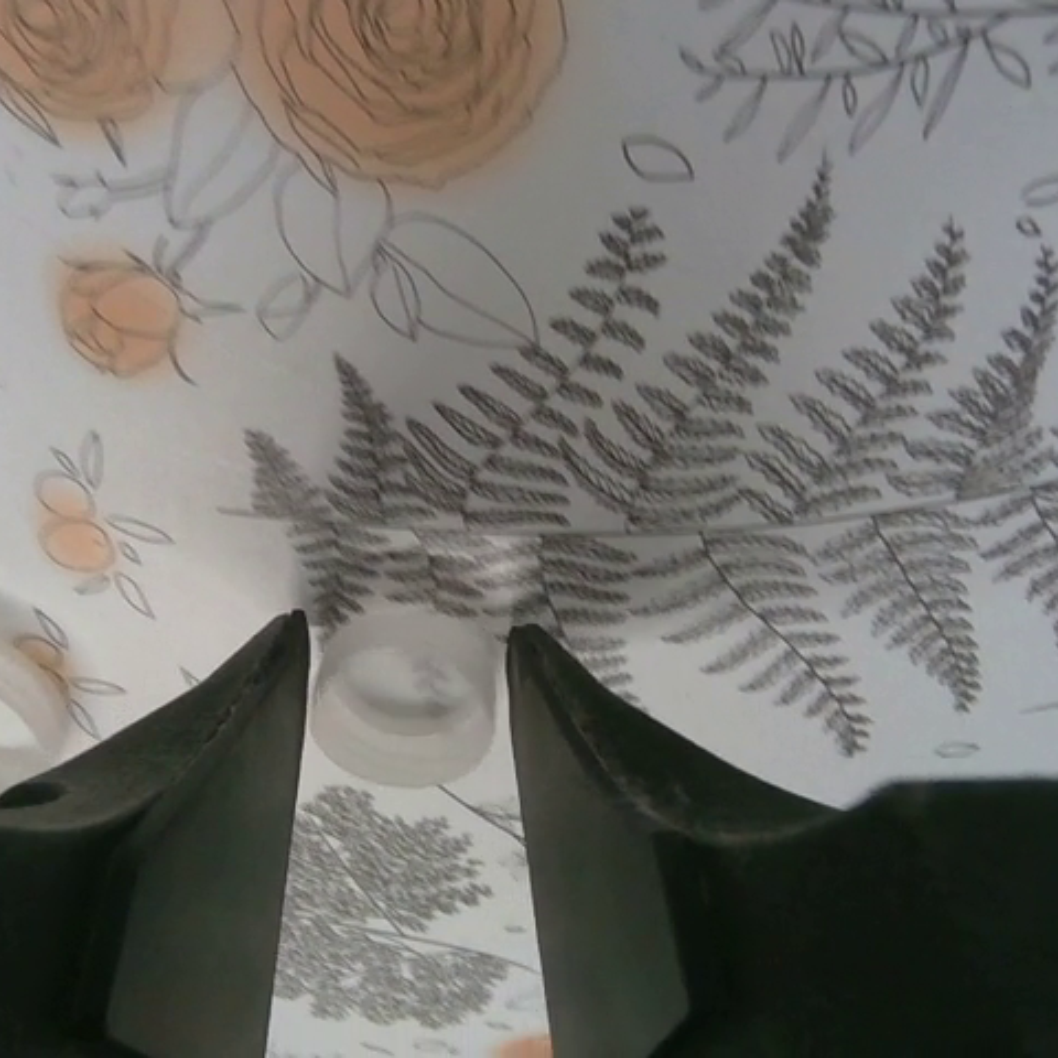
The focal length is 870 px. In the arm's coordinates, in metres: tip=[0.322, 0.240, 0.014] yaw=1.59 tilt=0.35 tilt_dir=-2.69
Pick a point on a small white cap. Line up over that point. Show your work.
Small white cap: at (404, 684)
Spot straight below the gripper: (408, 629)
Error right in the image ≈ 0.000 m
Error up in the image ≈ -0.011 m
Image right, in the arm's axes = (cos(yaw), sin(yaw)) = (cos(1.59), sin(1.59)) = (-0.019, 1.000)
Image up, in the arm's axes = (-sin(yaw), cos(yaw)) = (-1.000, -0.019)
Move = error right × image right + error up × image up = 0.000 × (-0.019, 1.000) + (-0.011) × (-1.000, -0.019) = (0.011, 0.000) m
Goal = tip + move = (0.322, 0.240) + (0.011, 0.000) = (0.333, 0.240) m
Distance to move = √(0.011² + 0.000²) = 0.011 m
Lined up before moving (within 0.02 m)? 0.011 < 0.02, so yes
